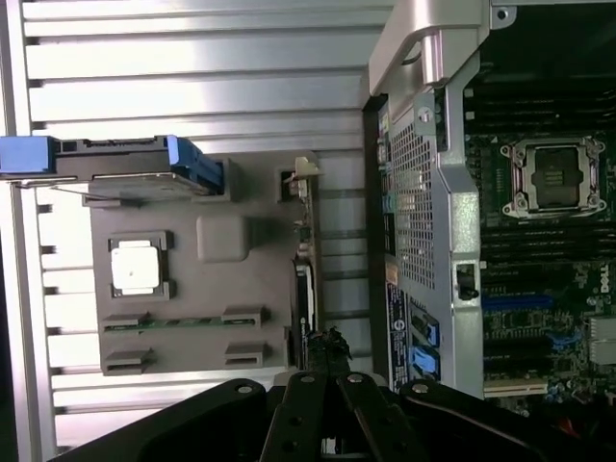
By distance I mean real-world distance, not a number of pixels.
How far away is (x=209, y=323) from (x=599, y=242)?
377mm

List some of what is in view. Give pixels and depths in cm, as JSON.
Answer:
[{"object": "gpu", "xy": [304, 279], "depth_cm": 29.2}, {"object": "tray", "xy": [265, 279], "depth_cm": 36.8}]

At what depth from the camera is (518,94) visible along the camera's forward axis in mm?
353

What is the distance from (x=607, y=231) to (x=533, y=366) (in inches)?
5.83

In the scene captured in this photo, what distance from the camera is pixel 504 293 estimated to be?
1.185ft

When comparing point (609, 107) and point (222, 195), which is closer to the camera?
point (222, 195)

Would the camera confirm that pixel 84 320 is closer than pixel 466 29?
No

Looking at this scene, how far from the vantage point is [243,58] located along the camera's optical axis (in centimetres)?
36.5

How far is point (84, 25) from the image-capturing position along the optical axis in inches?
14.22

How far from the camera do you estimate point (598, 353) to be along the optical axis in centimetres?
35.6

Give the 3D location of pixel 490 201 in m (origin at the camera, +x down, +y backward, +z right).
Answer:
(-0.032, -0.357, 0.173)

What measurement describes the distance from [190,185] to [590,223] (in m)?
0.366

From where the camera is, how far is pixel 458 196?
20.4cm

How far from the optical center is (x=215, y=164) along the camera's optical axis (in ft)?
0.990

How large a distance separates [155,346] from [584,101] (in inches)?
18.59

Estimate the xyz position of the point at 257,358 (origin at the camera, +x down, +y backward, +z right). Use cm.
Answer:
(11.3, -34.7, -4.5)

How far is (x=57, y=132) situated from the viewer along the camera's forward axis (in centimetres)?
36.5
